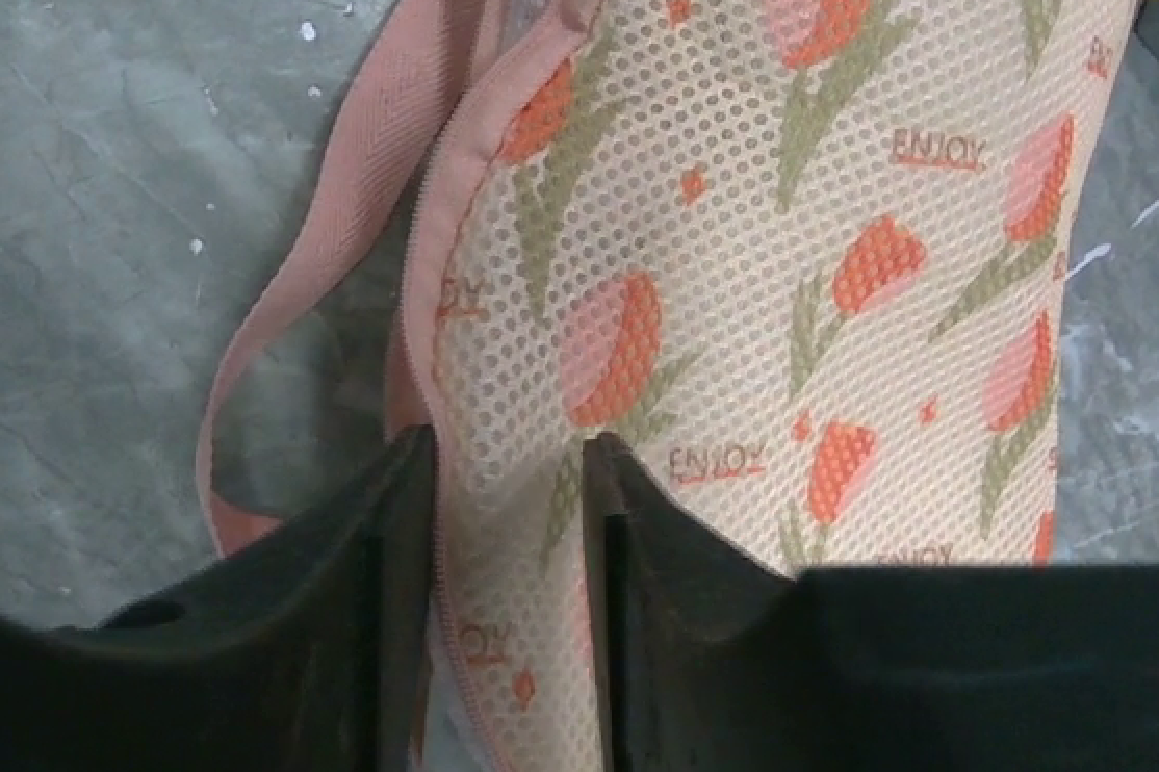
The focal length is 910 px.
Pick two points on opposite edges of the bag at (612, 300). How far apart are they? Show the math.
Actual span ≈ 16.1 cm
Endpoints: (293, 246), (1058, 376)
Span in pixels = √((1058 - 293)² + (376 - 246)²) = 776 px
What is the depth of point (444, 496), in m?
0.139
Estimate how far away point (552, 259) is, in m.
0.141
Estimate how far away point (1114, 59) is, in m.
0.183
